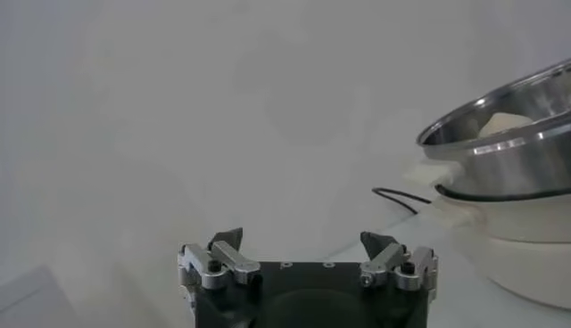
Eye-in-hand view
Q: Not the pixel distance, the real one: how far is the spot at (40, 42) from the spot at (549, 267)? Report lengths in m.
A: Around 0.910 meters.
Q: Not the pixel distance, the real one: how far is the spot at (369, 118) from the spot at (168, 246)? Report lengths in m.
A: Around 0.544 meters.
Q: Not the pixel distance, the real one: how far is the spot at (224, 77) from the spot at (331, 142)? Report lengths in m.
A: Around 0.278 meters.
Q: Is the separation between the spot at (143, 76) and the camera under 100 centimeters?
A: Yes.
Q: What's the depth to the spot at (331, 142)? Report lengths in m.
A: Around 0.676 meters.
